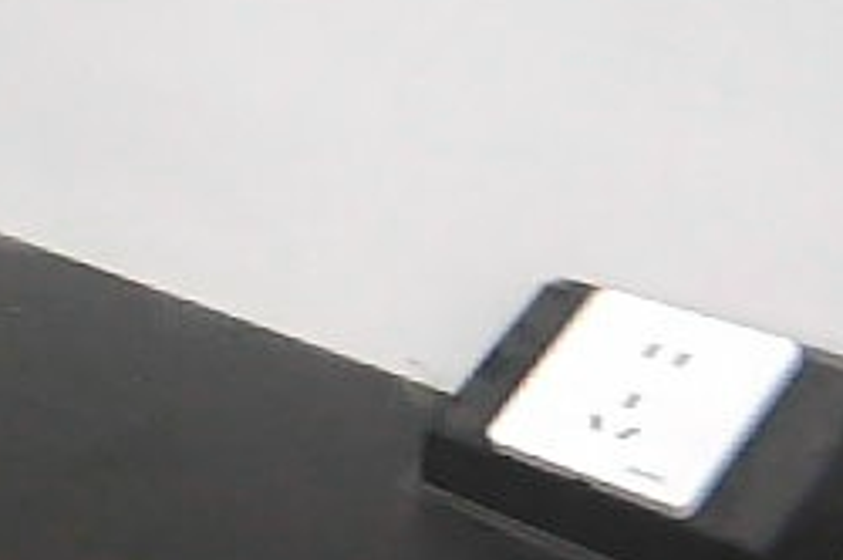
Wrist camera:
In reality, the white wall socket seen at (649,393) is 3 in wide.
Judging by eye, the white wall socket seen at (649,393) is 25 in from the camera.
